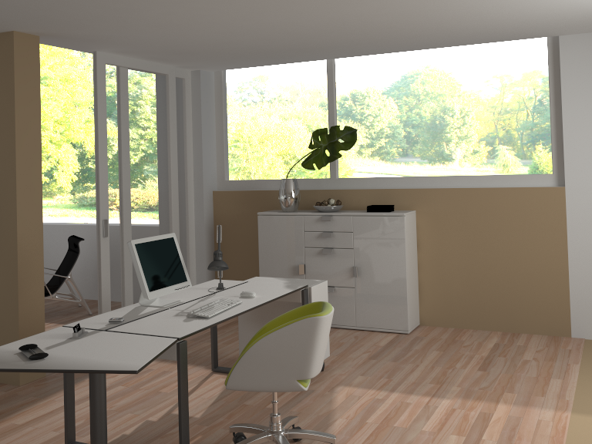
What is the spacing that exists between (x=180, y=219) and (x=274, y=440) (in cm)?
387

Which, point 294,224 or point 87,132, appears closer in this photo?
point 294,224

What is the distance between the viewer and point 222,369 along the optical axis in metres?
5.31

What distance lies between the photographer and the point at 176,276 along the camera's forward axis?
452 cm

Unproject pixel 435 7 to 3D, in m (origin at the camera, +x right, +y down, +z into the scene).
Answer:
(0.97, -1.48, 4.58)

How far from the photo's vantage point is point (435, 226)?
6.47m

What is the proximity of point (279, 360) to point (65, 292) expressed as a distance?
573cm

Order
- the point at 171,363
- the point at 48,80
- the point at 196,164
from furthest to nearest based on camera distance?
the point at 48,80 → the point at 196,164 → the point at 171,363

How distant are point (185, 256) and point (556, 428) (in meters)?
4.25

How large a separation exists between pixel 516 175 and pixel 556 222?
544mm

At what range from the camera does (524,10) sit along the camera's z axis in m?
4.76

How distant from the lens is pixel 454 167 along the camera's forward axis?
21.2 ft

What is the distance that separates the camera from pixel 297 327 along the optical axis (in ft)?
11.5

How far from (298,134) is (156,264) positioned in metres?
3.12

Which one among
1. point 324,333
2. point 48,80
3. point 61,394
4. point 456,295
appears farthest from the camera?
point 48,80

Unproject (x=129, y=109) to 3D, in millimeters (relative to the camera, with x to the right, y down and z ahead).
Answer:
(-1574, -1059, 6327)

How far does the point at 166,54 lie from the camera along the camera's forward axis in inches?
242

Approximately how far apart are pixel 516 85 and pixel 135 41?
3.43 metres

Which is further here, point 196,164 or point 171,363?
point 196,164

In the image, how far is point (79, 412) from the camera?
4.55 meters

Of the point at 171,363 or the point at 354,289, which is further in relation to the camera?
the point at 354,289

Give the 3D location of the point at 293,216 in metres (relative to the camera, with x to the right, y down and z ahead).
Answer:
(-0.03, -0.05, 6.68)

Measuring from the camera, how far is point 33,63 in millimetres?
5090
